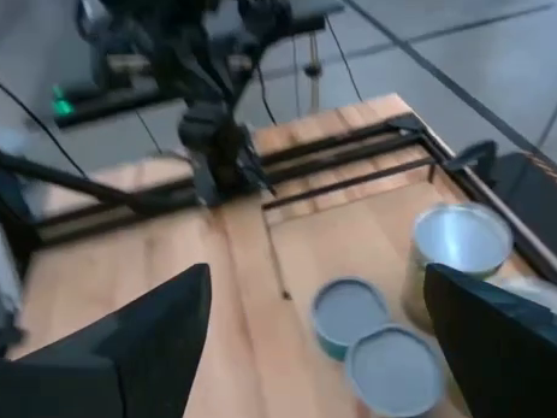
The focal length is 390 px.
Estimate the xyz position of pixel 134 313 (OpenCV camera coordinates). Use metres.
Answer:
(-0.027, 0.020, 0.075)

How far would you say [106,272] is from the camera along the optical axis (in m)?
0.631

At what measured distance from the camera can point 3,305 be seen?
1.975ft

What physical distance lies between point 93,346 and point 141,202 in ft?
2.141

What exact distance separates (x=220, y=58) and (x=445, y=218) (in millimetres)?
280

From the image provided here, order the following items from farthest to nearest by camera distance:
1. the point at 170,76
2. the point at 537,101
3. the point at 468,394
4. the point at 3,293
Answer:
1. the point at 537,101
2. the point at 3,293
3. the point at 170,76
4. the point at 468,394

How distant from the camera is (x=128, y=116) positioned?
95.0 centimetres

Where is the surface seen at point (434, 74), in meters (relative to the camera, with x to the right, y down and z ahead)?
(1.015, -0.874, 2.500)

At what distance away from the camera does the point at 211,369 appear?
492 millimetres

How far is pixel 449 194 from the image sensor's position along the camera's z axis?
624mm

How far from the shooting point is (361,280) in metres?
0.340

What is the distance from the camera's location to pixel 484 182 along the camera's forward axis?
0.632 meters

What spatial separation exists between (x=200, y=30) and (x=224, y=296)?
0.349 meters

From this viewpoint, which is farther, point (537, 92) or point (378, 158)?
point (537, 92)

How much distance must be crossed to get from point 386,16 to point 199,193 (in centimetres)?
318.4

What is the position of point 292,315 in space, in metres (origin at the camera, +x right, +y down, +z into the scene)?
(0.020, 0.143, 0.527)

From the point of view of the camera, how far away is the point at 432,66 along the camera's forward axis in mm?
2557

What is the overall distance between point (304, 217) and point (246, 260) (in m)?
0.195

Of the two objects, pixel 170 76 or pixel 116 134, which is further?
pixel 116 134

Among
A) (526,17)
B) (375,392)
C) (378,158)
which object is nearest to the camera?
(375,392)

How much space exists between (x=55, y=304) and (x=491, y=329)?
26.15 inches

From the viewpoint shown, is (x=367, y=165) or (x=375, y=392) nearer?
(x=375, y=392)

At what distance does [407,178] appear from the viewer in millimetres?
671
